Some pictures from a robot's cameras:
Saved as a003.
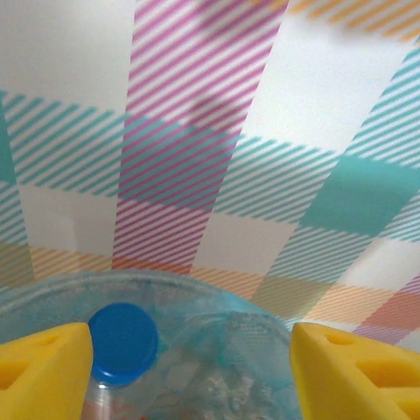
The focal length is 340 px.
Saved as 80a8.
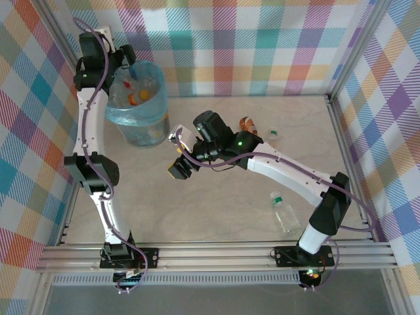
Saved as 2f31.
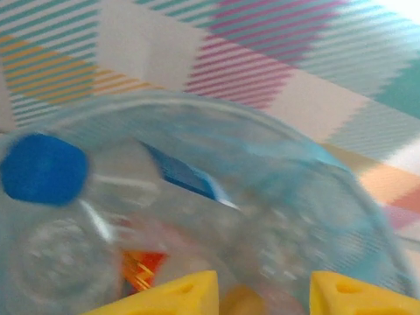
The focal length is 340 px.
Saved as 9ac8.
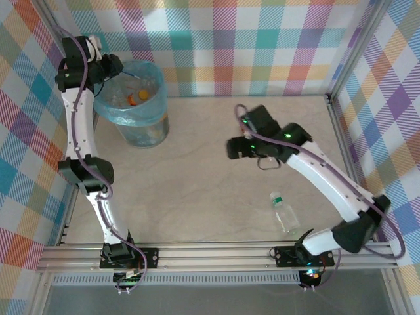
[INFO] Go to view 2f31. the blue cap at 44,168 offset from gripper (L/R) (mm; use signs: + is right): -93
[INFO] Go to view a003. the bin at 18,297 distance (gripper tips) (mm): 144
